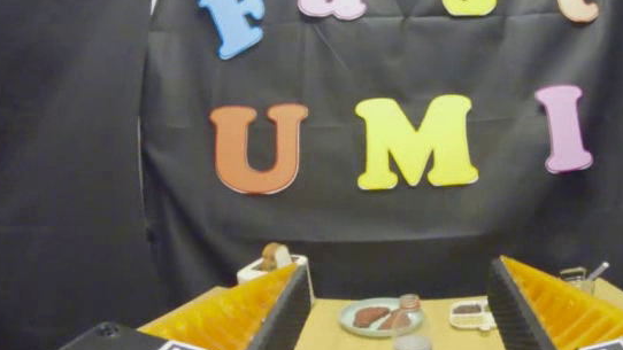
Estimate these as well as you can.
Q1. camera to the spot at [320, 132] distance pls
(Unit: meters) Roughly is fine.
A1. I'd estimate 1.12 meters.

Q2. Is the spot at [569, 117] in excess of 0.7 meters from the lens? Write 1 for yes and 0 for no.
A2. 1

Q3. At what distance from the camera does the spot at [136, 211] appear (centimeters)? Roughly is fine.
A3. It's 118 centimeters away.

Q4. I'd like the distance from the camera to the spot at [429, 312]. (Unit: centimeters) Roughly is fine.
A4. The depth is 83 centimeters.

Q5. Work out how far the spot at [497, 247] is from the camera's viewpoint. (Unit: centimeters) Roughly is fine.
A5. Estimated at 98 centimeters.

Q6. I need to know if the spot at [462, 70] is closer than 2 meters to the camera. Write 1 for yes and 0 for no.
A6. 1

